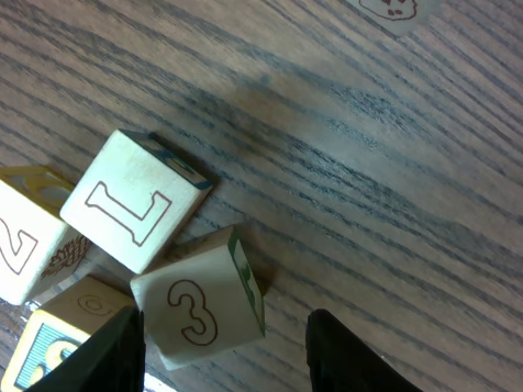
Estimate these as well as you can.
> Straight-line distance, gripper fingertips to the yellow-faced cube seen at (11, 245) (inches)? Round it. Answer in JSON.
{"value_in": 3}
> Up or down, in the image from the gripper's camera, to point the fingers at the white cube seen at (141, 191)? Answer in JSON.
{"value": "up"}
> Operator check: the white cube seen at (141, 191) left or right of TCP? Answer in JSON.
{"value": "left"}
